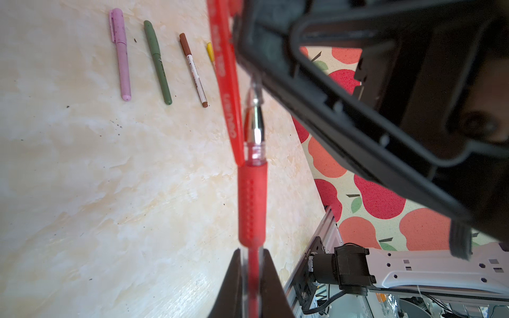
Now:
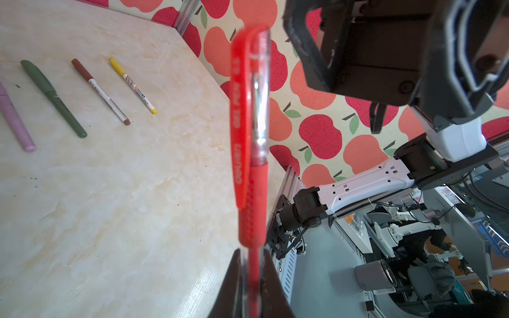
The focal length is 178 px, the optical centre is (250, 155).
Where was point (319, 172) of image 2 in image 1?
[363, 229]
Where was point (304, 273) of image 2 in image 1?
out of view
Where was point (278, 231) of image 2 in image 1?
[307, 277]
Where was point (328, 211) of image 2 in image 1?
[376, 286]
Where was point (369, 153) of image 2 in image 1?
[435, 232]
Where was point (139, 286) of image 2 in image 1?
[168, 278]
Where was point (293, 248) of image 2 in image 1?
[316, 304]
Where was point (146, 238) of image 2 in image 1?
[188, 227]
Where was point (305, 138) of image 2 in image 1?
[359, 185]
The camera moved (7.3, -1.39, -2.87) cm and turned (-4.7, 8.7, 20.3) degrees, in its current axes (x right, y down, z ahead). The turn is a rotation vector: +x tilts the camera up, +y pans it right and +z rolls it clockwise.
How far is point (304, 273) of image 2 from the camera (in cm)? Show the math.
In image 1: out of view, so can't triangulate
Estimated depth ≈ 50.5 cm
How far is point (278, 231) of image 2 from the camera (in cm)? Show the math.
In image 1: (307, 277)
Lens distortion: small, but non-square pixels can throw off triangulation
Estimated depth ≈ 50.2 cm
